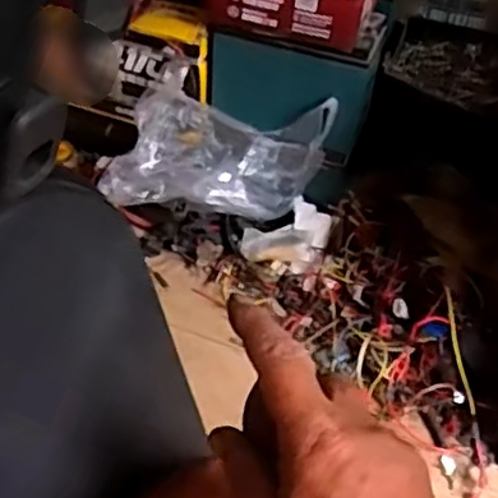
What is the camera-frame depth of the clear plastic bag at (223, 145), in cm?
115.4
